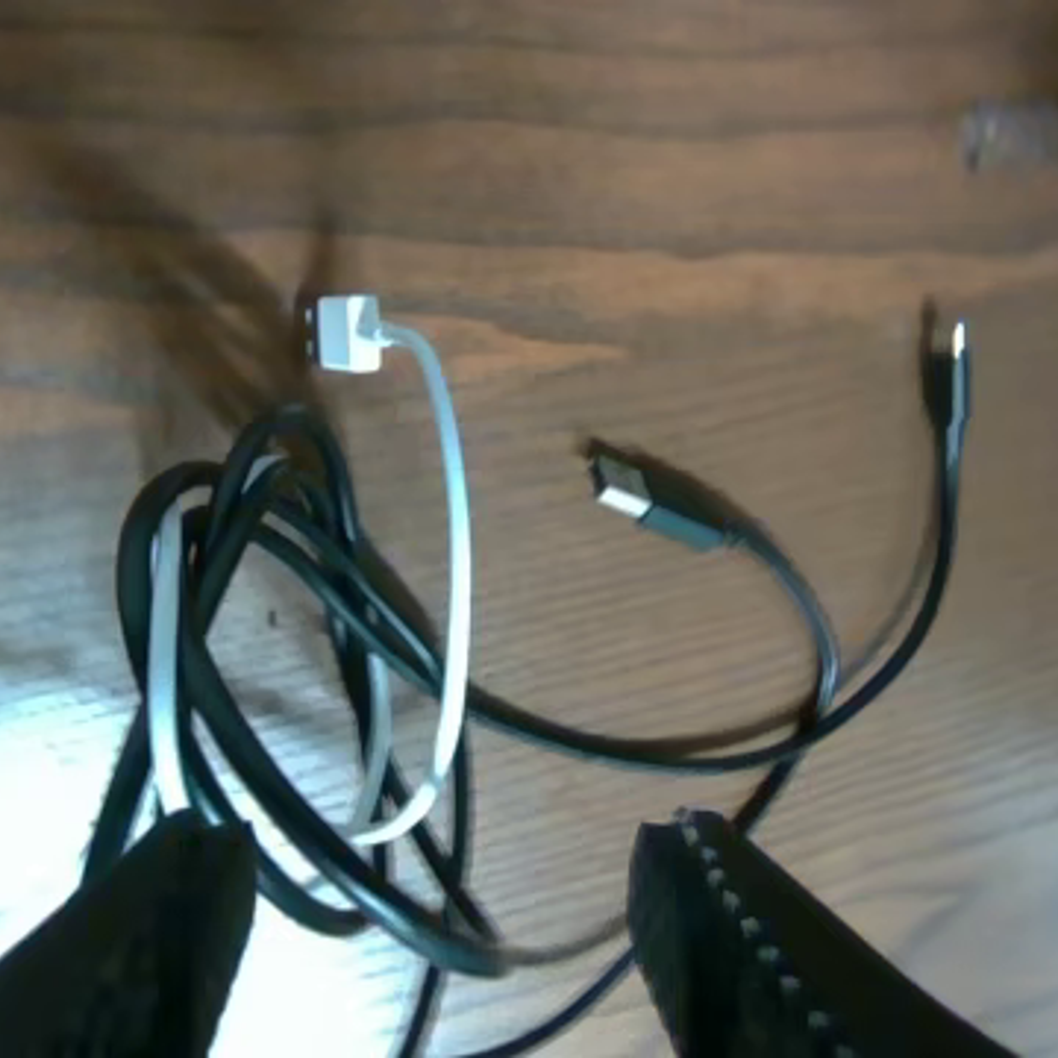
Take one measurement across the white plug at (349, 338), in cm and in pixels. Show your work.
True size ≈ 1.4 cm
Endpoints: (349, 295), (349, 371)
Apparent size = 371 − 295 = 76 px
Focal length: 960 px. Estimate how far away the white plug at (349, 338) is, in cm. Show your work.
Depth = focal length × true size ÷ apparent size = 960 × 1.4 ÷ 76 = 17.7 cm
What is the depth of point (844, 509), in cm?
25.2
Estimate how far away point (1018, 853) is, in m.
0.305
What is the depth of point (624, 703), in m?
0.241
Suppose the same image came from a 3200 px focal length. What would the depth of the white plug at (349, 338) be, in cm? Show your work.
Depth = focal length × true size ÷ apparent size = 3200 × 1.4 ÷ 76 = 58.9 cm
